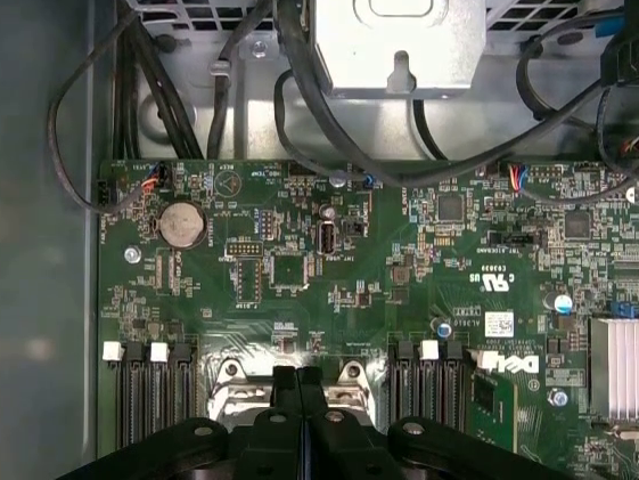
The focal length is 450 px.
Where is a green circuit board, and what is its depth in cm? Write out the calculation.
Pixel: (263, 266)
Opposite edges: (98, 310), (589, 323)
Size in the image = sqrt((589 - 98)**2 + (323 - 310)**2) = 491 px
Actual size ~ 22.5 cm
Depth = focal length * actual size / size in the image = 450 * 22.5 / 491 = 20.6 cm
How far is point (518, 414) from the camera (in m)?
0.204
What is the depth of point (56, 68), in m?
0.176
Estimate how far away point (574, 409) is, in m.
0.203
